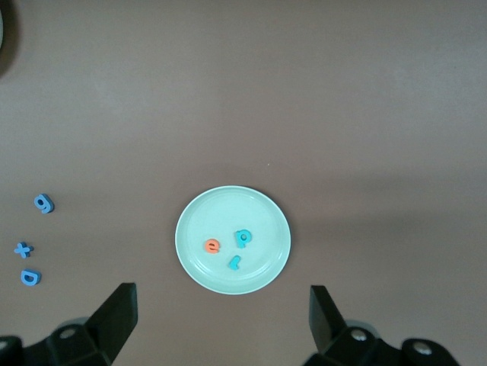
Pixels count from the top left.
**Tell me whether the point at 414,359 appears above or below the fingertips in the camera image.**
Below.

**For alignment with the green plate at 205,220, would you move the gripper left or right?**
Left.

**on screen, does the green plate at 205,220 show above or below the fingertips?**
Above.

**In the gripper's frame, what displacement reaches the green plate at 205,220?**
Left: 2.2 inches, then down: 1.8 inches, then forward: 14.0 inches.

